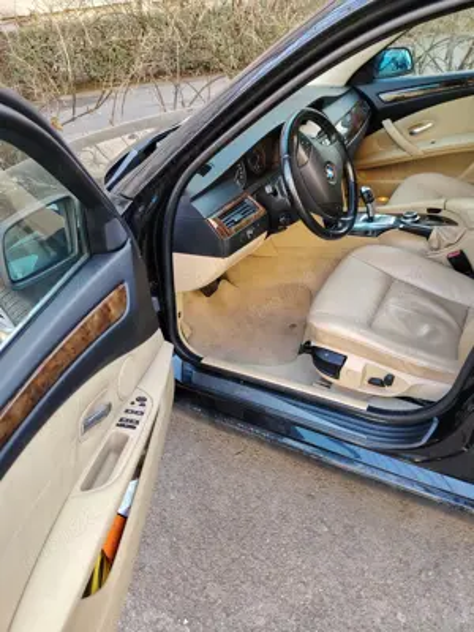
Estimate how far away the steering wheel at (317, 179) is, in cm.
129.1
